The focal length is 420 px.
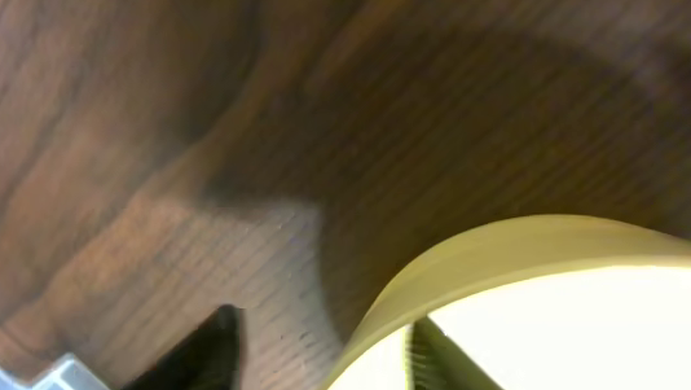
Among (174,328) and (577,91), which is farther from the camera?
(174,328)

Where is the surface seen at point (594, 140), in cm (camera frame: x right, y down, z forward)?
(5.8, -1.3, 10.1)

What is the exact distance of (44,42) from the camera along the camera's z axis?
0.366 feet

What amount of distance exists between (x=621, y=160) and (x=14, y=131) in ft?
0.552

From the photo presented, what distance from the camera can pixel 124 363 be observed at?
0.146 m

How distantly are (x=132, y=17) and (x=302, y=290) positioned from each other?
8.9cm

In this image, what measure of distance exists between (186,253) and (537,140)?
0.103 metres

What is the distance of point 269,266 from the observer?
12.4 centimetres

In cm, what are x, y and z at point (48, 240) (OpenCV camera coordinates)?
(-9.9, 1.5, 13.4)

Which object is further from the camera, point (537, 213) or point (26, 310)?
point (26, 310)

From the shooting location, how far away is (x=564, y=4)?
0.093 metres

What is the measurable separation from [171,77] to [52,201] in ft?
0.201

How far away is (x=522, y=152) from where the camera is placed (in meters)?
0.104

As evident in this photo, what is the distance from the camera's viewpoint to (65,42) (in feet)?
0.363

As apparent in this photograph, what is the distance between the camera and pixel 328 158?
11.1 cm

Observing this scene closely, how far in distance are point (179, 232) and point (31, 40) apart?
0.069 m

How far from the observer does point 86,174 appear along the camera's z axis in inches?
4.86

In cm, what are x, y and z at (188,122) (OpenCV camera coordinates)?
(-4.4, -2.0, 11.3)

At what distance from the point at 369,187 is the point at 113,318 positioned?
0.101 m

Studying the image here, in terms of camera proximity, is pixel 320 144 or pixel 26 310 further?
pixel 26 310

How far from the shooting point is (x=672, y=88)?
9.5cm
